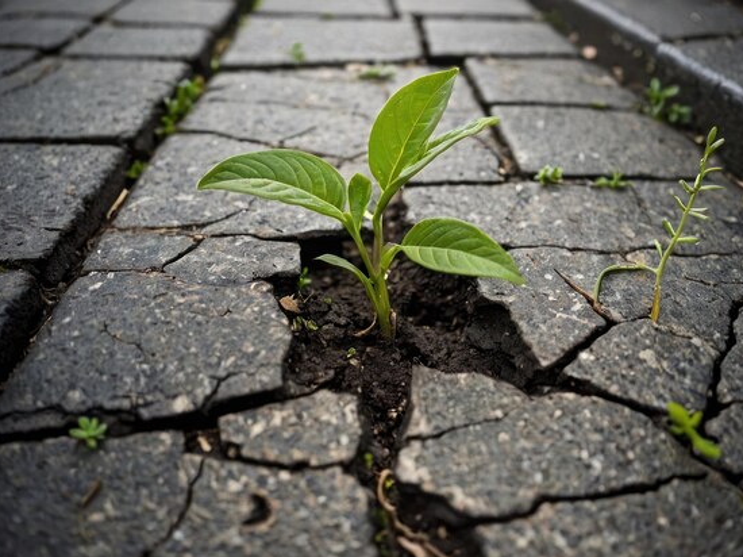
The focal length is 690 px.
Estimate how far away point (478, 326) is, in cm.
29.1
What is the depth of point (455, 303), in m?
0.306
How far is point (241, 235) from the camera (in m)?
0.321
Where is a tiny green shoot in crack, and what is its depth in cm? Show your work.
Location: (391, 175)
Edges: (218, 164), (512, 258)
Apparent size = sqrt((512 - 218)^2 + (258 - 164)^2) = 309 px
True size ≈ 11.1 cm
Depth = focal length * true size / apparent size = 690 * 11.1 / 309 = 24.8 cm
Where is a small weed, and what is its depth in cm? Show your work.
Location: (672, 230)
Edges: (597, 304), (724, 139)
Apparent size = sqrt((724 - 597)^2 + (304 - 139)^2) = 208 px
True size ≈ 8.1 cm
Depth = focal length * true size / apparent size = 690 * 8.1 / 208 = 26.9 cm
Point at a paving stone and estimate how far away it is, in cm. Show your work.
Location: (542, 454)
Edges: (396, 471), (682, 449)
Apparent size = sqrt((682 - 396)^2 + (471 - 449)^2) = 287 px
True size ≈ 9.7 cm
Depth = focal length * true size / apparent size = 690 * 9.7 / 287 = 23.3 cm
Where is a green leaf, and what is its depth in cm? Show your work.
Location: (283, 180)
Edges: (211, 169), (345, 189)
Apparent size = sqrt((345 - 211)^2 + (189 - 169)^2) = 135 px
True size ≈ 4.8 cm
Depth = focal length * true size / apparent size = 690 * 4.8 / 135 = 24.5 cm
